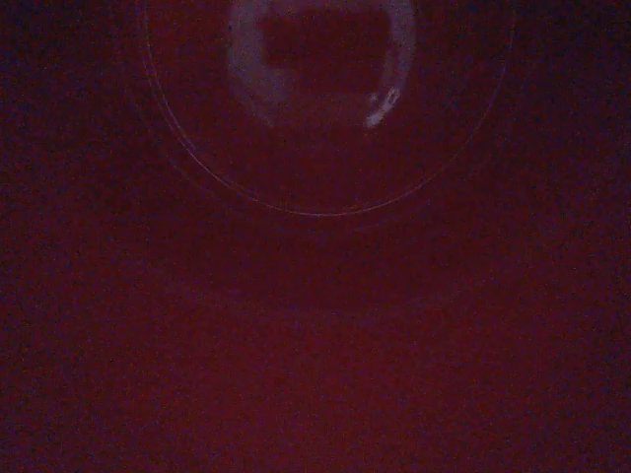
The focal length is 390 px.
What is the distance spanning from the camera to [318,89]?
98 mm

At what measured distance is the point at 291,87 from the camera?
9.7 cm

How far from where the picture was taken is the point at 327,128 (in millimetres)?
99
